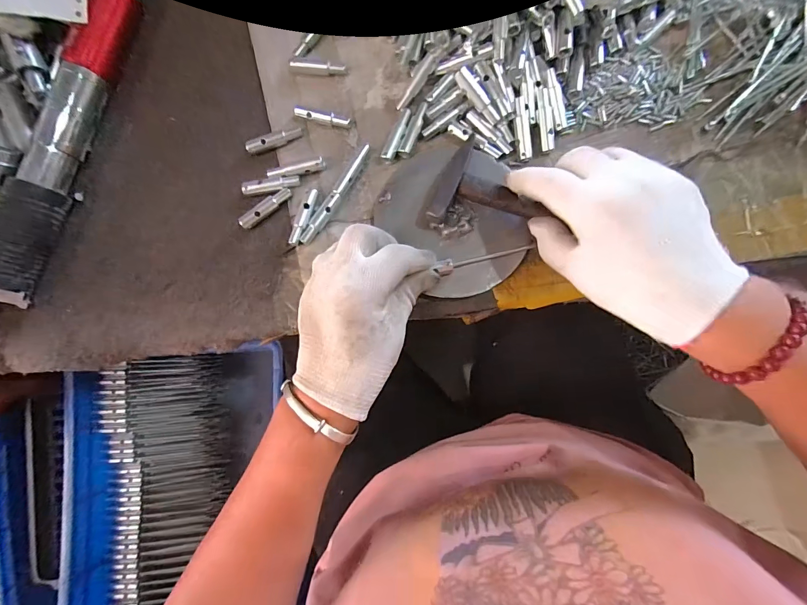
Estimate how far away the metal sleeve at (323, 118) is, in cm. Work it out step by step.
Endpoints: (293, 112), (353, 124)
Actual span ≈ 5.5 cm
Span in pixels = √((353 − 293)² + (124 − 112)²) = 61 px
Focal length ≈ 370 px
Distance = focal length × actual span ÷ span in pixels = 370 × 5.5 ÷ 61 = 33.4 cm
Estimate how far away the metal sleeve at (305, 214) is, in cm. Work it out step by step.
Endpoints: (315, 188), (291, 246)
Actual span ≈ 5.4 cm
Span in pixels = √((315 − 291)² + (246 − 188)²) = 63 px
Distance = focal length × actual span ÷ span in pixels = 370 × 5.4 ÷ 63 = 31.7 cm
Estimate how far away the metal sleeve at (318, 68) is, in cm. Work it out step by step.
Endpoints: (288, 65), (347, 71)
Actual span ≈ 5.4 cm
Span in pixels = √((347 − 288)² + (71 − 65)²) = 59 px
Distance = focal length × actual span ÷ span in pixels = 370 × 5.4 ÷ 59 = 33.9 cm
